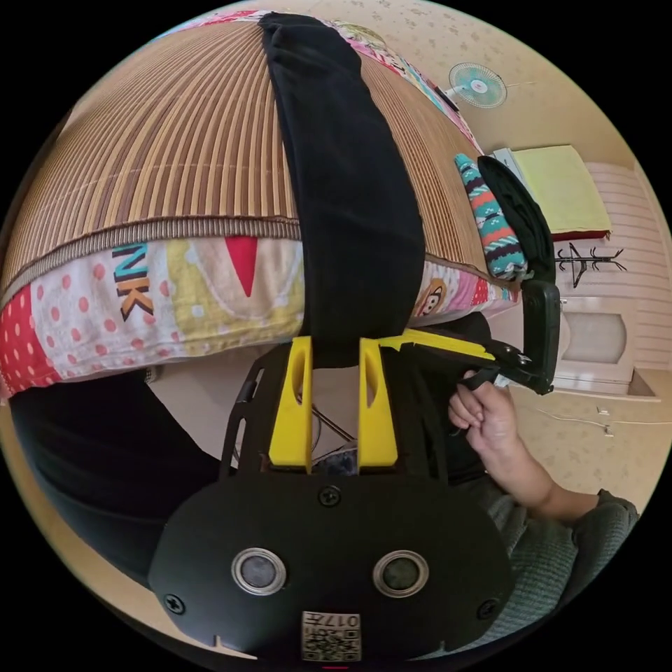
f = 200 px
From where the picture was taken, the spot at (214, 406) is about 686 mm away.
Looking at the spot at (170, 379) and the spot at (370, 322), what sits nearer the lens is the spot at (370, 322).
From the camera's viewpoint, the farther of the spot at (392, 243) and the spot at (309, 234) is the spot at (392, 243).
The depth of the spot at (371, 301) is 167 mm.
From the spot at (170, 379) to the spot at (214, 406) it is 209 mm.
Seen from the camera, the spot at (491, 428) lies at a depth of 158 mm.
